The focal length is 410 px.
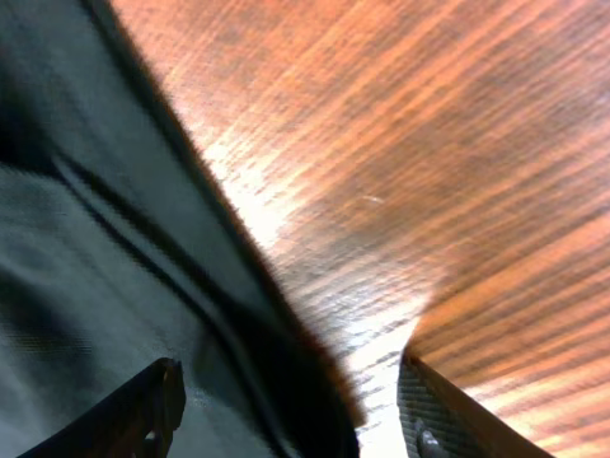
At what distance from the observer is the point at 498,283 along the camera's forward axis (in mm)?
82

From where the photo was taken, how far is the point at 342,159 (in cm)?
8.1

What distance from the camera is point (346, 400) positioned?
0.341 ft

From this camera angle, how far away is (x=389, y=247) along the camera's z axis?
0.09 meters

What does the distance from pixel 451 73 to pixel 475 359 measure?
0.06 meters

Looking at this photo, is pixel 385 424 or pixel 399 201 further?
pixel 385 424

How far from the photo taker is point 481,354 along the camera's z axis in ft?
0.29

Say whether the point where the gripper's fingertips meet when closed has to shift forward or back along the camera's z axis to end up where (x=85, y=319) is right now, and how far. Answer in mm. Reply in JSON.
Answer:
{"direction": "forward", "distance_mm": 19}

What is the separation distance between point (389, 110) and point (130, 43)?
55 millimetres

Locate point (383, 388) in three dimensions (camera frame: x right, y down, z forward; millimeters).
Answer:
(19, 38, 100)

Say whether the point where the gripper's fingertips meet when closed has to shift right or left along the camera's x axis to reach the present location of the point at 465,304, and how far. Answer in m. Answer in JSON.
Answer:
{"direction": "right", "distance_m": 0.036}

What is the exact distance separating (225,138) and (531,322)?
0.07m

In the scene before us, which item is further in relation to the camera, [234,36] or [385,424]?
[385,424]

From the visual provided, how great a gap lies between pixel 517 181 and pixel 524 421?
5.5 centimetres

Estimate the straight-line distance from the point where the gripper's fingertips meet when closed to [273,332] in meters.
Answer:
0.01

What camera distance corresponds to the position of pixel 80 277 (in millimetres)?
108

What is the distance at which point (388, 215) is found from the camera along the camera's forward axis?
0.272 feet

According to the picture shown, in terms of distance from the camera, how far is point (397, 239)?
84 mm

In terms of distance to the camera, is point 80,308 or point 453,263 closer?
point 453,263

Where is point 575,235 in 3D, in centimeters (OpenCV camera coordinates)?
(4.8, 0.1, 7.5)

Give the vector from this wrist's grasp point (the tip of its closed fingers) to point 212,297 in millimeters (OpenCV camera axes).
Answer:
(-19, -18, 3)

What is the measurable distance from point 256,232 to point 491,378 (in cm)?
6.0

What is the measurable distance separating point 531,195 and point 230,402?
0.283 ft

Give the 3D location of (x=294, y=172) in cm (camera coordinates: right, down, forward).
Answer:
(-0.2, -1.2, 8.5)

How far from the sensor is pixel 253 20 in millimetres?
75
